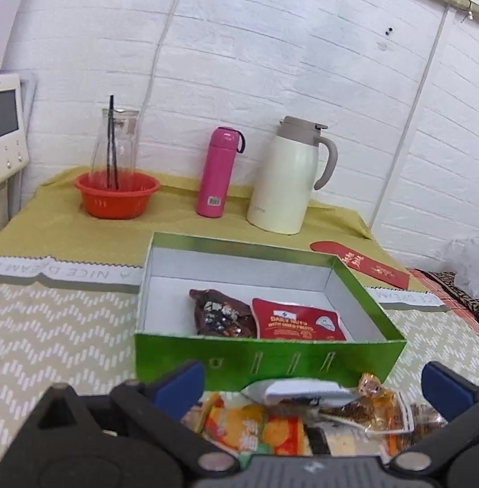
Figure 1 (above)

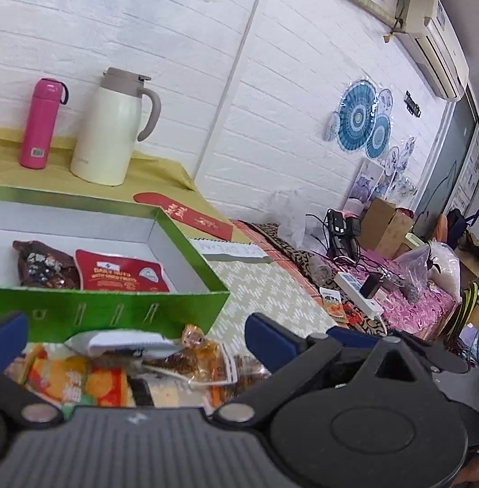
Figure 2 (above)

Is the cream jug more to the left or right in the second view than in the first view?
left
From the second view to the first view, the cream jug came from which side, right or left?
left
